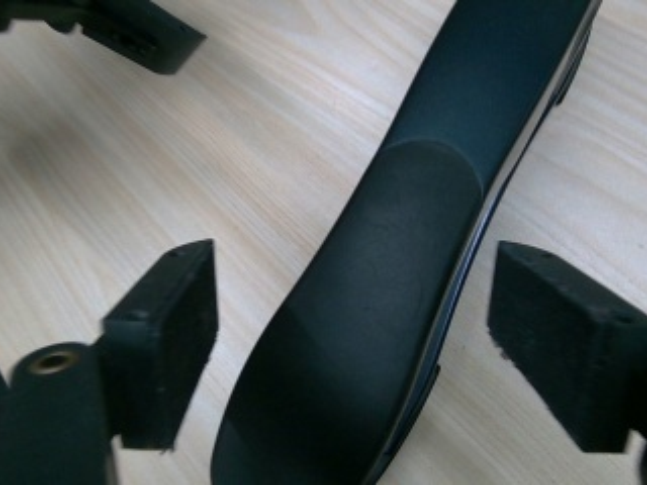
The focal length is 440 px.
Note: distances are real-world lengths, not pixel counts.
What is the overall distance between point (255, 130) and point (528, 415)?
178 millimetres

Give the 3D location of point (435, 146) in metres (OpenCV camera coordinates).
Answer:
(0.033, -0.028, 0.130)

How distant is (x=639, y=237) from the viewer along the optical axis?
178mm

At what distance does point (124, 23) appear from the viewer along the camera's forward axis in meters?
0.169

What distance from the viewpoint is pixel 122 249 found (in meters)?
0.221

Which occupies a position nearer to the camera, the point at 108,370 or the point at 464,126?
the point at 108,370

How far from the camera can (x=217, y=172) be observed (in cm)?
22.3

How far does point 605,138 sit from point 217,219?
0.589 ft

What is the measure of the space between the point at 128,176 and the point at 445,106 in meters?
0.174

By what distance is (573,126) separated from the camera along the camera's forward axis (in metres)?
0.196

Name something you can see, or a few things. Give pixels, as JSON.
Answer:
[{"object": "black curved handle", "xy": [391, 304]}]

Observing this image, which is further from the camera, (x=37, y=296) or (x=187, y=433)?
(x=37, y=296)

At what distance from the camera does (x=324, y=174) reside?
0.212 m

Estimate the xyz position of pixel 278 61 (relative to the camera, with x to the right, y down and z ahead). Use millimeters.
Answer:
(-25, -98, 237)

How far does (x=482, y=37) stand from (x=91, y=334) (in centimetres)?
20.8

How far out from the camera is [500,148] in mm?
127

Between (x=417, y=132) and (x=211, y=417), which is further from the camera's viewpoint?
(x=211, y=417)

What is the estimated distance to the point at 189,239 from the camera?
0.706 ft
